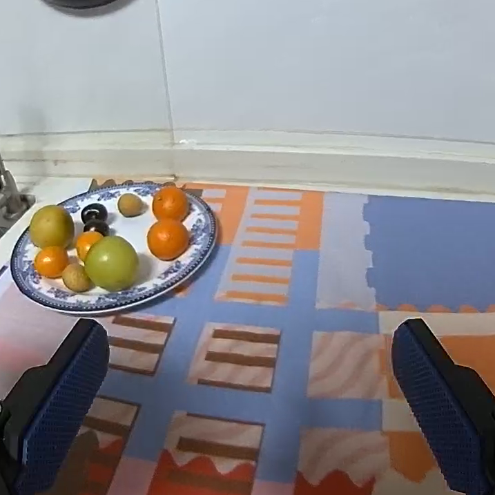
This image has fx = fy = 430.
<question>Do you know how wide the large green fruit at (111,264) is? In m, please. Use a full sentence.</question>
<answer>The width across the large green fruit at (111,264) works out to 0.048 m.</answer>
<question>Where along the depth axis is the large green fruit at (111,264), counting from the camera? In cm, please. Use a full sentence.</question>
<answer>From where the picture was taken, the large green fruit at (111,264) is about 34.8 cm away.</answer>
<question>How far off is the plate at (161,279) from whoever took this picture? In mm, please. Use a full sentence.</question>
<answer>The plate at (161,279) sits 367 mm from the camera.</answer>
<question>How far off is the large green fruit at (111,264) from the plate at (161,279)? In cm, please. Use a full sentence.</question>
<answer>The Euclidean distance from the plate at (161,279) to the large green fruit at (111,264) measures 4.7 cm.</answer>
